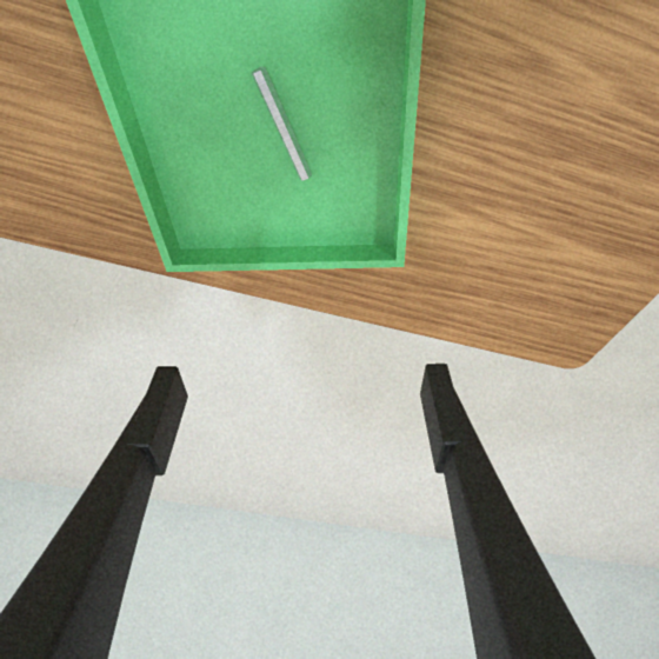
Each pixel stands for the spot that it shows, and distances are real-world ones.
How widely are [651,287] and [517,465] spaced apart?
26.9 centimetres

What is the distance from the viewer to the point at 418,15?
7.98 inches

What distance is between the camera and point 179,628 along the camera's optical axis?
0.516 meters

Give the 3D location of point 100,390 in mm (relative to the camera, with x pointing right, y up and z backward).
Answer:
(-234, -62, -446)

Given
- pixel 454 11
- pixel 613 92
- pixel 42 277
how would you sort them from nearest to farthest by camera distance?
pixel 454 11 → pixel 613 92 → pixel 42 277

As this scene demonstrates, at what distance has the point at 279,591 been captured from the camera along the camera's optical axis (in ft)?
1.865

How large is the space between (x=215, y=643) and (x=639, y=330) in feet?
1.836

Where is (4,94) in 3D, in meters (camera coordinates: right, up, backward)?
(-0.190, 0.137, -0.254)

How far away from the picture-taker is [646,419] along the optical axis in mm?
448

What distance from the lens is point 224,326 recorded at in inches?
14.91

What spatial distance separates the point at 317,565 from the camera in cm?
60.2

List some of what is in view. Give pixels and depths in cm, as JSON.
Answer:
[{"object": "tray", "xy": [230, 137], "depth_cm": 26.3}]

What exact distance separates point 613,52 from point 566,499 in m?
0.528

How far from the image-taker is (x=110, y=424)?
1.602 feet

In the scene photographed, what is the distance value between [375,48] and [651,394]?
0.404m

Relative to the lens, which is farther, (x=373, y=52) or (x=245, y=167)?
(x=245, y=167)

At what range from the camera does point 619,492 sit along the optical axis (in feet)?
1.816

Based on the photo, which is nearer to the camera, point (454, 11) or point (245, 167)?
point (454, 11)
